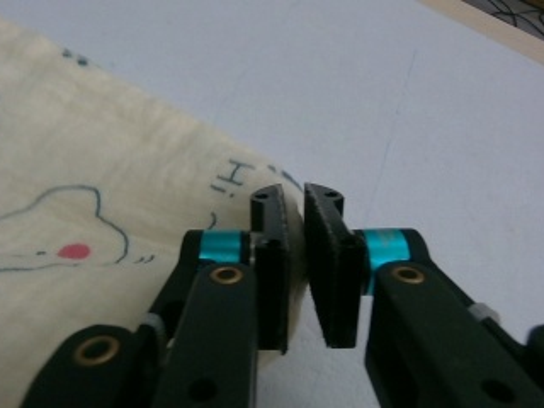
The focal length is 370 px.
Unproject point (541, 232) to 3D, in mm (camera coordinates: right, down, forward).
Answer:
(118, 12, 167)

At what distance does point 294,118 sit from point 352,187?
0.040 m

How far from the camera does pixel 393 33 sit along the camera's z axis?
213 mm

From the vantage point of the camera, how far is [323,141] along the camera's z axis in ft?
0.522

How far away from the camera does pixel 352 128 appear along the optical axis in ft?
0.550

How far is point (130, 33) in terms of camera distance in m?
0.161

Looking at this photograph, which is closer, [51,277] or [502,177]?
[51,277]

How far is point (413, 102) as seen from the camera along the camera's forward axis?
18.8 centimetres

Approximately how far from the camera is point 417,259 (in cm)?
7.7

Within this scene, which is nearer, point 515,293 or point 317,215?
point 317,215

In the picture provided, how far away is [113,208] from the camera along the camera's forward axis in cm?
10.4

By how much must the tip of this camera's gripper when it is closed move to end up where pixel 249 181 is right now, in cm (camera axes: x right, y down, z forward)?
(-1.1, -1.4, 0.5)

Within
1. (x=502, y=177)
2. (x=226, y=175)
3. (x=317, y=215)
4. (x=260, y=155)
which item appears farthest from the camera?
(x=502, y=177)

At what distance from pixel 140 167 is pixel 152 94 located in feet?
0.133

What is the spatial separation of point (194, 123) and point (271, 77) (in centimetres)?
5.2

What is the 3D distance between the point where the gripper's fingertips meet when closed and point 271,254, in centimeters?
3.9

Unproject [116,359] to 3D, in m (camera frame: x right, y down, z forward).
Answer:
(-0.022, 0.022, 0.050)

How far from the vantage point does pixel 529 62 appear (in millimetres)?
236

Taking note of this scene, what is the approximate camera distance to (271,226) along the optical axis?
0.080 meters

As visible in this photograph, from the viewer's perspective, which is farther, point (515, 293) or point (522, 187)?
point (522, 187)

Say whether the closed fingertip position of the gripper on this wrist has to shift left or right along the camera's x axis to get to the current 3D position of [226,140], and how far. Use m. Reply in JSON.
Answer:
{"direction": "left", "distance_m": 0.020}

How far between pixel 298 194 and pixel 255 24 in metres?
0.110

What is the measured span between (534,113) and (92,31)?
0.231m

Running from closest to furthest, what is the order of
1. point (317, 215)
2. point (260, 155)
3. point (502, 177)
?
point (317, 215)
point (260, 155)
point (502, 177)

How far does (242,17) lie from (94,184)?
0.119 meters

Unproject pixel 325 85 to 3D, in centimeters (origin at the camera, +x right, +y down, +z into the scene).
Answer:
(2.5, -5.6, 17.7)

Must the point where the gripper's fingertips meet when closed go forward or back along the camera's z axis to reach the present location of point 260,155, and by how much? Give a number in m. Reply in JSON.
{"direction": "forward", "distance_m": 0.028}
